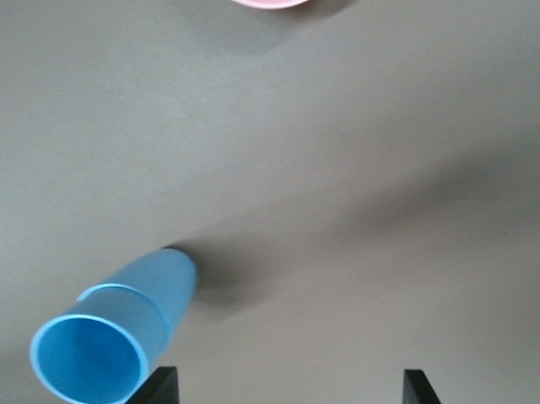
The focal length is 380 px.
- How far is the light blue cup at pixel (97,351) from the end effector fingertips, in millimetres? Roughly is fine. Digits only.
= 236
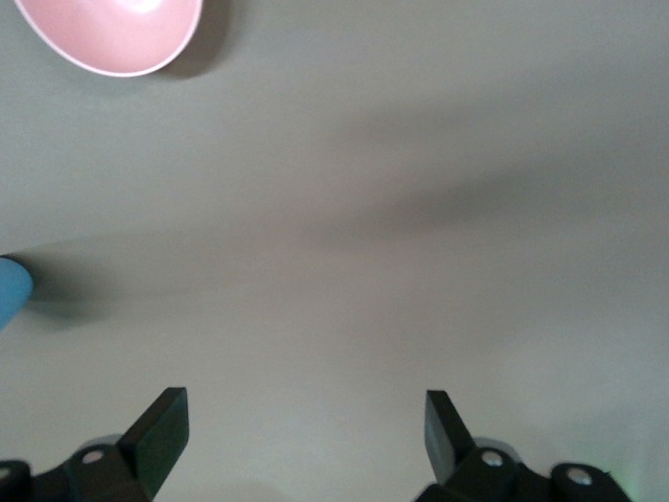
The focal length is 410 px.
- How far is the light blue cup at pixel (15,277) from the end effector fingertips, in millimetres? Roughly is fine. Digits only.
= 400
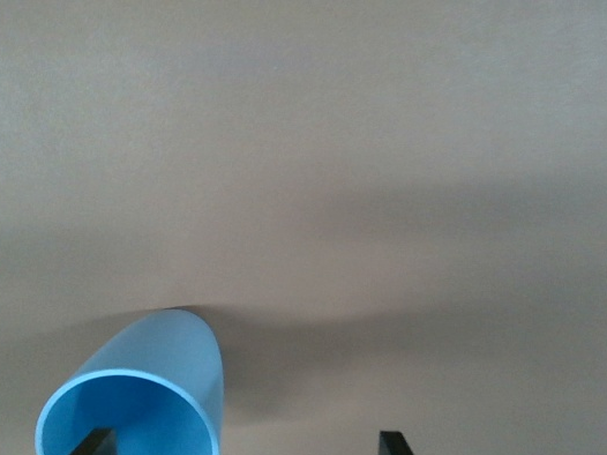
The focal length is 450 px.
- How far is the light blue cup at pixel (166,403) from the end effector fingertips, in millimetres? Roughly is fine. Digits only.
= 126
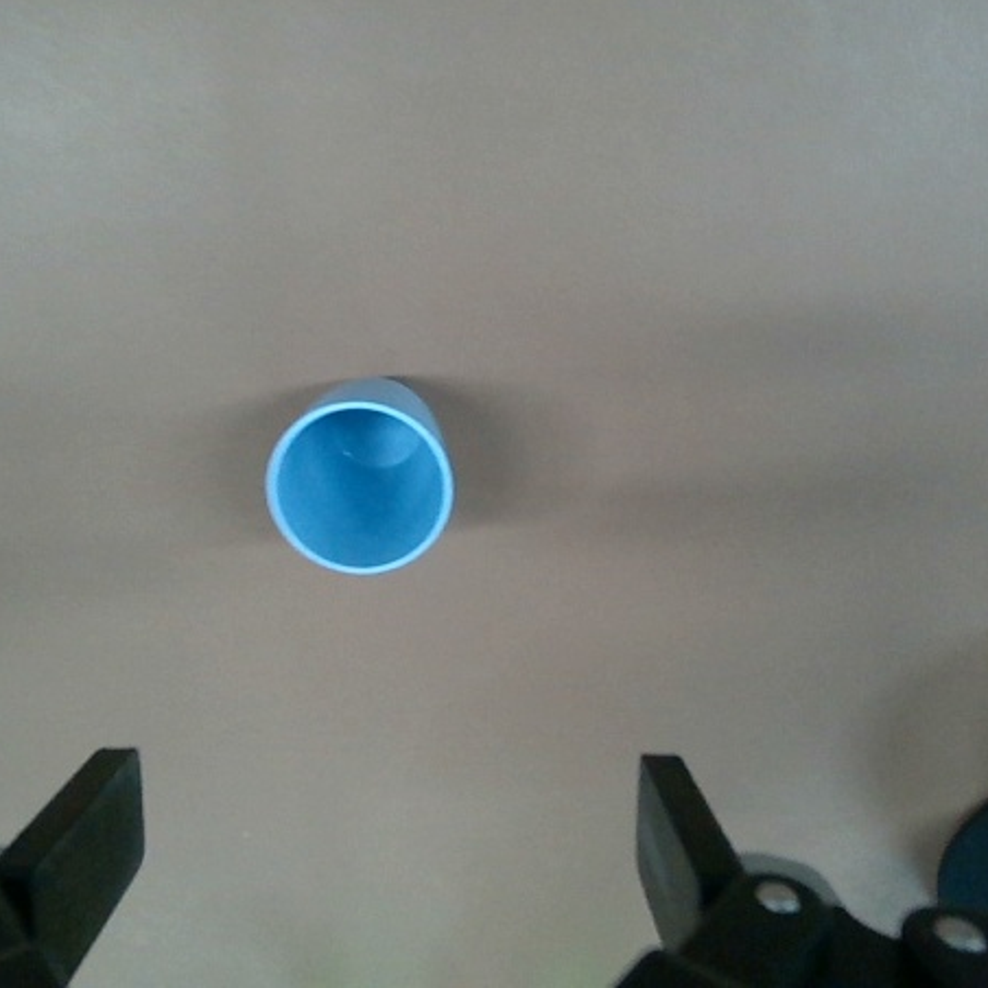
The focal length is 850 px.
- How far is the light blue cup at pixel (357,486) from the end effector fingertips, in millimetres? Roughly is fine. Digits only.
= 291
